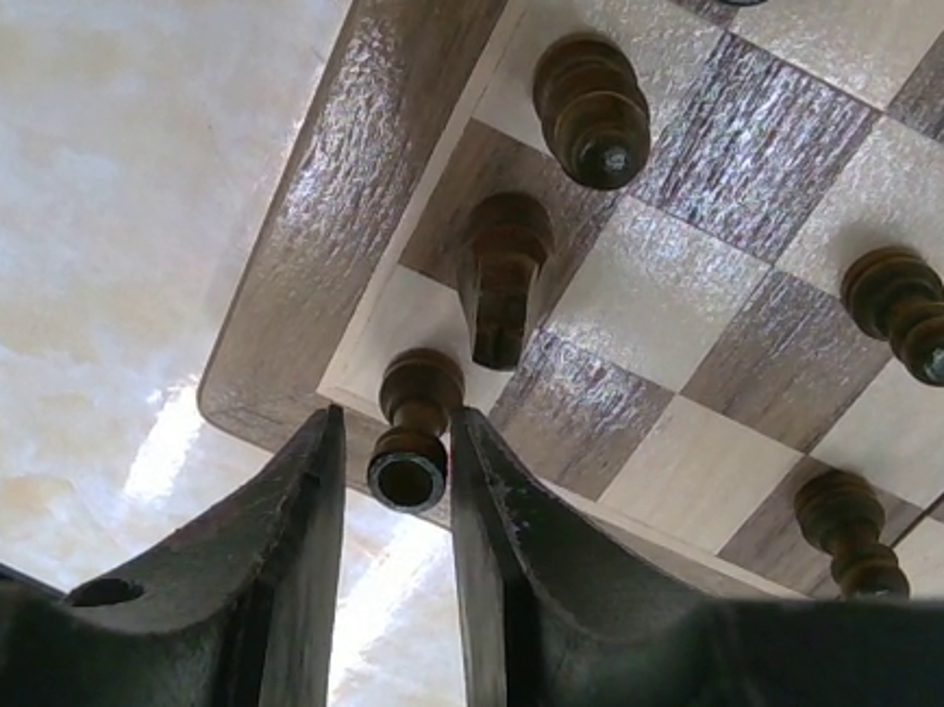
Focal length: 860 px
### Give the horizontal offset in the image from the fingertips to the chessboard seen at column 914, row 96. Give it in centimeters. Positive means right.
8.4

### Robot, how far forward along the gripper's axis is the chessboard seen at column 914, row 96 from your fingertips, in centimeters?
3.3

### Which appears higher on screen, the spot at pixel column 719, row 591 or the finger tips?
the finger tips

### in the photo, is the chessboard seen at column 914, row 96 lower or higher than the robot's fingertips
higher

